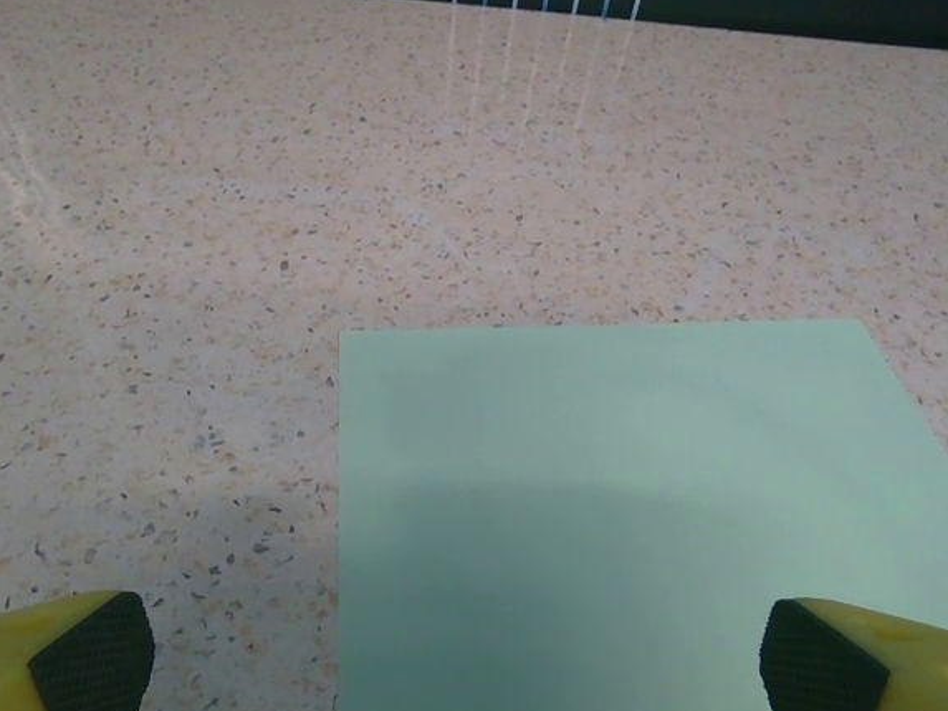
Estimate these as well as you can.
end effector tip to the mint-green paper sheet near <584, 508> distance (cm):
10
